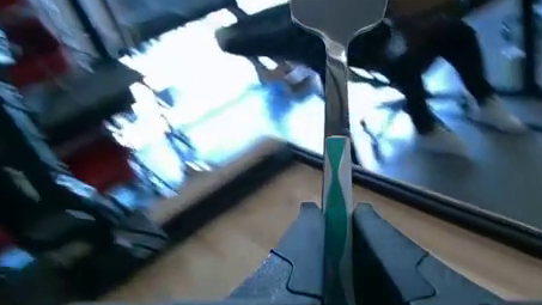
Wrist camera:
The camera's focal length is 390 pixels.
- Is pixel [114, 75] less than 0.8 m from the camera? (yes/no)
= no
- Pixel [245, 199] — depth? (in meters) Digits only.
= 0.72
- How far are pixel [245, 199] and pixel [457, 160] from each other? (in meters) Digits only.
= 1.62
